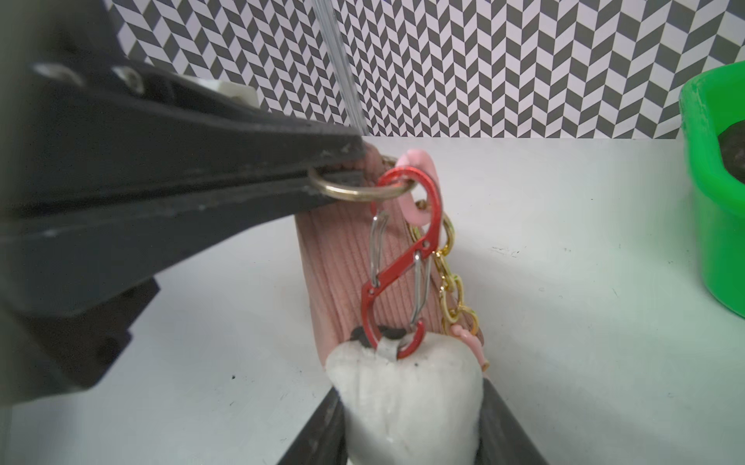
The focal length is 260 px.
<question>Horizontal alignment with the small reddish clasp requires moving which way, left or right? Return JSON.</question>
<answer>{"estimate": "right"}</answer>
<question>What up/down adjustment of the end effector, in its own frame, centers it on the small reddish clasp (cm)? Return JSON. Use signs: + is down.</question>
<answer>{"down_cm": -4.9}</answer>
